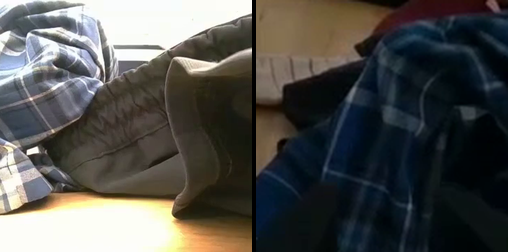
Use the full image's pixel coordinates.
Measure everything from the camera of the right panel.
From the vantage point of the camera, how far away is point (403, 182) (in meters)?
0.17

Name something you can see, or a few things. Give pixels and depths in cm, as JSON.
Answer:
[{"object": "pale sock", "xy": [274, 72], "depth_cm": 46.8}]

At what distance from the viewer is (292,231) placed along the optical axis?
0.266ft

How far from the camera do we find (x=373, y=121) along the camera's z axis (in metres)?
0.17

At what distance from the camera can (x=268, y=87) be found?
0.45 meters

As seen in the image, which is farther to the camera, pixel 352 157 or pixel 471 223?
pixel 352 157

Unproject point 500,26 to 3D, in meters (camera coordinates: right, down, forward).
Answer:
(0.038, -0.032, 0.172)

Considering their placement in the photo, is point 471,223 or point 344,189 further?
point 344,189

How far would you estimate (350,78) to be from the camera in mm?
430

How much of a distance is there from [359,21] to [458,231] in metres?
0.56

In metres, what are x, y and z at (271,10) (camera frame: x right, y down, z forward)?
(-0.129, -0.134, 0.601)

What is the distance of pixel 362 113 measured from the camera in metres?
0.17

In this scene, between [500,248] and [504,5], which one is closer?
[500,248]

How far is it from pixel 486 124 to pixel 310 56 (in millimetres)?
373

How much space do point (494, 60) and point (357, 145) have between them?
51 millimetres

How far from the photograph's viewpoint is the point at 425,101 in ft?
0.57

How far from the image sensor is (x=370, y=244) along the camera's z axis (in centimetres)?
17.5
